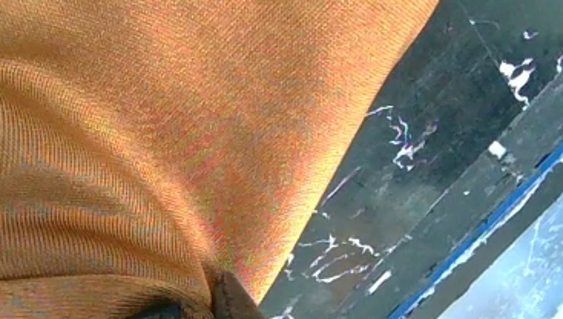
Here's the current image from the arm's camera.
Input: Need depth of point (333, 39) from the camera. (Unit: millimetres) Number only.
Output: 128
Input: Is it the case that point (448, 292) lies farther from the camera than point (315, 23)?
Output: Yep
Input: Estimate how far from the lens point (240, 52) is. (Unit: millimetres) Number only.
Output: 121
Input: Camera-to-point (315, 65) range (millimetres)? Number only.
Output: 130
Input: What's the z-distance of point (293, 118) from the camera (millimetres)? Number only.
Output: 134
